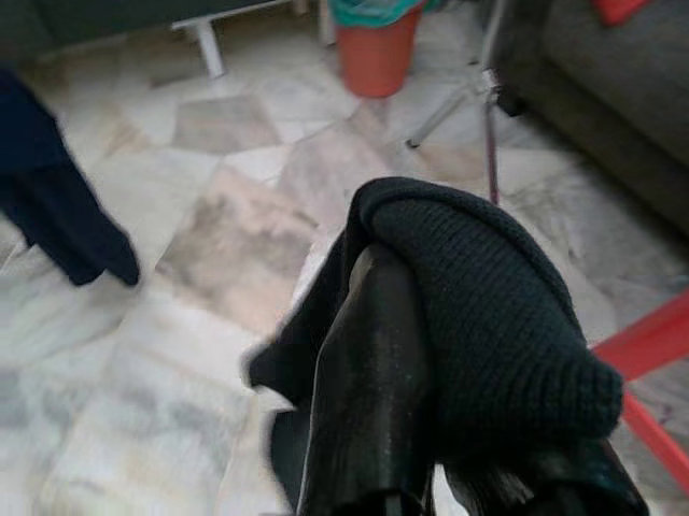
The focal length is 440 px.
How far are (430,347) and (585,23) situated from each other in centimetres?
98.8

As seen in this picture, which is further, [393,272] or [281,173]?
[281,173]

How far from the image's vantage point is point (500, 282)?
0.060 metres

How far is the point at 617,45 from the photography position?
2.611 ft

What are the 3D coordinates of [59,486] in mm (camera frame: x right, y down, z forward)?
(-438, 362, 662)

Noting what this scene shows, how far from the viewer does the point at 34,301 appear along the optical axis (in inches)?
33.75

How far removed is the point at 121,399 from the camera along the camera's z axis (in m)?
0.740

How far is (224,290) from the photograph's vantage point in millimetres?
858

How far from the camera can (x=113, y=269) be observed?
2.335ft

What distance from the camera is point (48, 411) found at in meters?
0.730

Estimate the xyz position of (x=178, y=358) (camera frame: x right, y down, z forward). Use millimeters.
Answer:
(-302, 194, 780)

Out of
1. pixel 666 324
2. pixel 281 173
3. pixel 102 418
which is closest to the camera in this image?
pixel 666 324

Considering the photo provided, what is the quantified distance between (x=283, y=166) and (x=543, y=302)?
3.398ft

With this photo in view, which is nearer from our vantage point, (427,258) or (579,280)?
(427,258)

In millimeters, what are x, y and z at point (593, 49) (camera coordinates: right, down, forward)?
(473, -383, 825)

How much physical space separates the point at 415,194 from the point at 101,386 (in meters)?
0.843

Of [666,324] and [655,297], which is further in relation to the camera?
[655,297]

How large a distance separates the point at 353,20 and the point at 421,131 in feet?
1.009

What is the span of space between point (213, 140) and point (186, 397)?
25.96 inches

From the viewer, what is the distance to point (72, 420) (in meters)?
0.720

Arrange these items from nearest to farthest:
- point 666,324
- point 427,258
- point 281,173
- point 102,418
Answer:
point 427,258 → point 666,324 → point 102,418 → point 281,173

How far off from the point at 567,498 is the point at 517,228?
0.129 feet

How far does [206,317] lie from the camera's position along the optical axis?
0.826m
